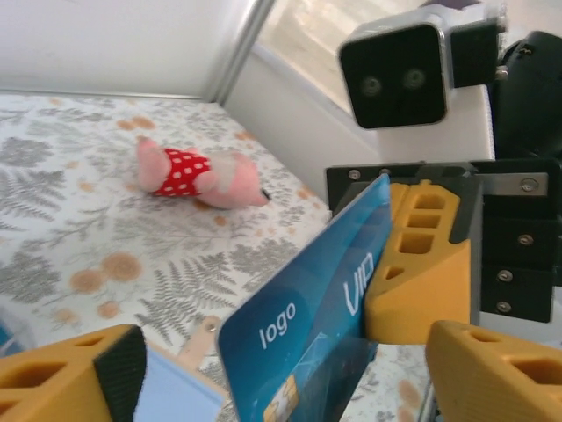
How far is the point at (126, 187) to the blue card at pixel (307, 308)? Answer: 45.9 centimetres
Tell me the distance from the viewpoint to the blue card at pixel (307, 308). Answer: 7.7 centimetres
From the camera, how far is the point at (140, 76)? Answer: 71.4 centimetres
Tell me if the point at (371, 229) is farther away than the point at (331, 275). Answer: Yes
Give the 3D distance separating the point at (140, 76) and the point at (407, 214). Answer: 73.2 centimetres
